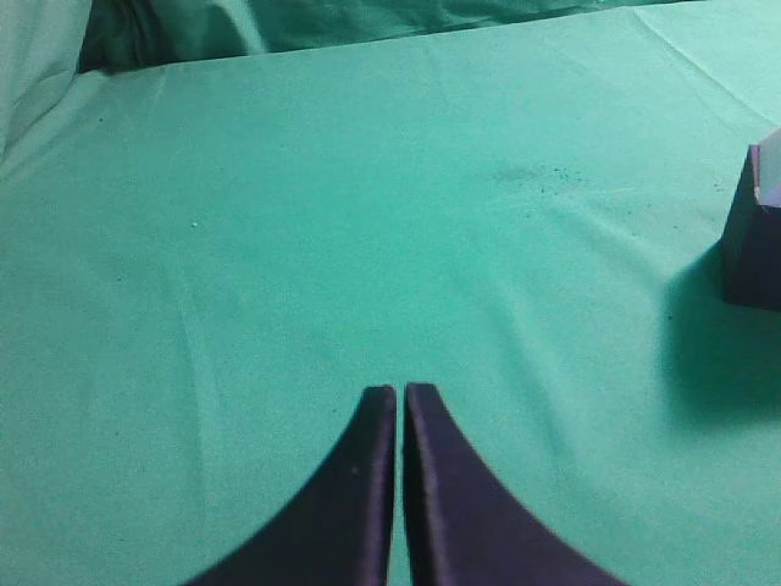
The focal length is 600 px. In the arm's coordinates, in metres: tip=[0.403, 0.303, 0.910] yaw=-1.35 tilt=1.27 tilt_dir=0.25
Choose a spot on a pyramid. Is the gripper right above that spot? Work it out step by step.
Pyramid: at (769, 171)
Spot straight below the gripper: below the picture
Offset right in the picture ≈ 0.179 m
Offset up in the picture ≈ 0.193 m
Picture right, in the arm's axes = (cos(yaw), sin(yaw)) = (cos(-1.35), sin(-1.35)) = (0.219, -0.976)
Picture up, in the arm's axes = (-sin(yaw), cos(yaw)) = (0.976, 0.219)
Move = offset right × picture right + offset up × picture up = 0.179 × (0.219, -0.976) + 0.193 × (0.976, 0.219) = (0.228, -0.132) m
Goal = tip + move = (0.403, 0.303) + (0.228, -0.132) = (0.631, 0.171) m
Distance to move = √(0.228² + (-0.132)²) = 0.263 m
Lined up (within 0.02 m)? 0.263 ≥ 0.02, so no
